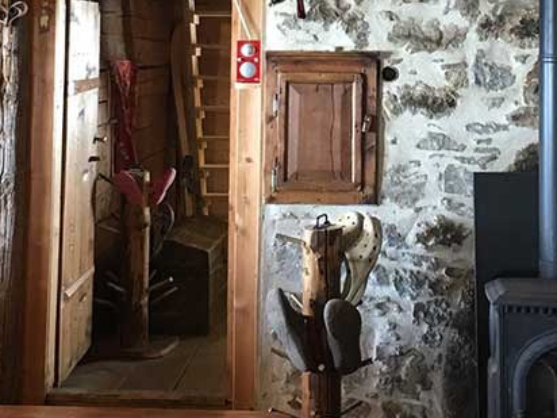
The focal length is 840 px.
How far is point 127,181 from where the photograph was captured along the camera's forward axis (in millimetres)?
4690

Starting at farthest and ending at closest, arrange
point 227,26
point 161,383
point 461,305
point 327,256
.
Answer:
1. point 227,26
2. point 161,383
3. point 461,305
4. point 327,256

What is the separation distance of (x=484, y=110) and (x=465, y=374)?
1115 mm

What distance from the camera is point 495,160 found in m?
3.50

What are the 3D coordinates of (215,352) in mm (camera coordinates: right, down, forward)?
(-360, 826, 4856)

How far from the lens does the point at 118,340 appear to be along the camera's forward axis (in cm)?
495

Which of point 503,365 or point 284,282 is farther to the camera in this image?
point 284,282

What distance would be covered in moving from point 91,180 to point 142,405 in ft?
4.22

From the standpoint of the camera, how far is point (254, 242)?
3.62 meters

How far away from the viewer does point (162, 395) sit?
12.6ft

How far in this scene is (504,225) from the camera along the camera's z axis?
3.40 m

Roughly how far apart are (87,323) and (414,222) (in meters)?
1.96

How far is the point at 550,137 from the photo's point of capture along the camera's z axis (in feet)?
10.4

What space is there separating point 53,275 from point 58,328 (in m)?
0.26

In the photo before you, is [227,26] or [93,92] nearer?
[93,92]

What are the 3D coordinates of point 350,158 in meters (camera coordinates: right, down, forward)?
(0.31, -0.21, 3.56)

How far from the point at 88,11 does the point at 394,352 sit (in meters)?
2.26

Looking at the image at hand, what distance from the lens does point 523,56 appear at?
3480 mm

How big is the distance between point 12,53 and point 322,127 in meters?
1.43

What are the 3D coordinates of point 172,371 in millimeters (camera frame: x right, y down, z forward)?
(-555, 852, 4434)

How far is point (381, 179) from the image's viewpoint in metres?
3.56

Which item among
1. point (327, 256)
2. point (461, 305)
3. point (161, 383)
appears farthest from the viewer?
point (161, 383)
